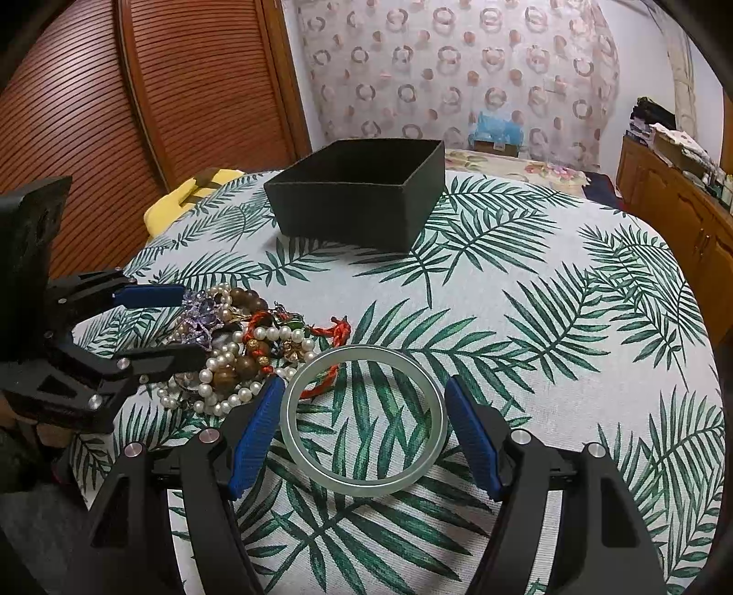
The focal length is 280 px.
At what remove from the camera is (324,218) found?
0.218 metres

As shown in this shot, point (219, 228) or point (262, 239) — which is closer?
point (262, 239)

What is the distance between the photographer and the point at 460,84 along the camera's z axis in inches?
55.23

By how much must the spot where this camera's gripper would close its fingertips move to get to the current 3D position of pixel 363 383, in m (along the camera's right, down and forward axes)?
(-0.002, 0.003, 0.015)

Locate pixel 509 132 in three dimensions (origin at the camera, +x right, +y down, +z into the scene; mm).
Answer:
(978, -1196, 1453)

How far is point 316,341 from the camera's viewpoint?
0.552 feet

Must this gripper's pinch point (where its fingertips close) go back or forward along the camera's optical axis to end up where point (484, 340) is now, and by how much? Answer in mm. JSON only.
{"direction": "forward", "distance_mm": 20}

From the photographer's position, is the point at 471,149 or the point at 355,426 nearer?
the point at 355,426

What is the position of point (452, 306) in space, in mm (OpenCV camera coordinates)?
(54, -1, 170)

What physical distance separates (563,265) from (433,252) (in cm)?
10.7

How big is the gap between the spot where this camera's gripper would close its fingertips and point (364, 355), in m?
0.015

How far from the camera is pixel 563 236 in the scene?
0.202 meters

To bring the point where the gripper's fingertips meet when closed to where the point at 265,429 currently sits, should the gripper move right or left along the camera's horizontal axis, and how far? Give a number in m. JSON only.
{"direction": "left", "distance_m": 0.037}

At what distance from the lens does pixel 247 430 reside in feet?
0.255

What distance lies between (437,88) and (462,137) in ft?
1.365

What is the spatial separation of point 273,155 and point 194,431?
1356 mm

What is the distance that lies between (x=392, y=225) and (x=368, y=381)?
4.37 inches

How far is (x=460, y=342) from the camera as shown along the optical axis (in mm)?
152

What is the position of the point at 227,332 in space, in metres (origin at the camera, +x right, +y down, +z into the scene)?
(-0.087, 0.015, 0.163)

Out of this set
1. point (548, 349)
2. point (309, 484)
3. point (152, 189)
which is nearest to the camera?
point (309, 484)

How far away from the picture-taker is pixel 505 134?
1466 millimetres

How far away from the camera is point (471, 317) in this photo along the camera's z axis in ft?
0.531

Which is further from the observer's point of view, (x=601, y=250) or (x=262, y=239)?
(x=262, y=239)

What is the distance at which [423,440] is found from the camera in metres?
0.118

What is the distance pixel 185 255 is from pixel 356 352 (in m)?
0.268

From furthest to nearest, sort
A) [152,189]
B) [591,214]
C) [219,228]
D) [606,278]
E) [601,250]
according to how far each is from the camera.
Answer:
[152,189] → [219,228] → [591,214] → [601,250] → [606,278]

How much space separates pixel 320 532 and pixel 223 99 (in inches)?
50.61
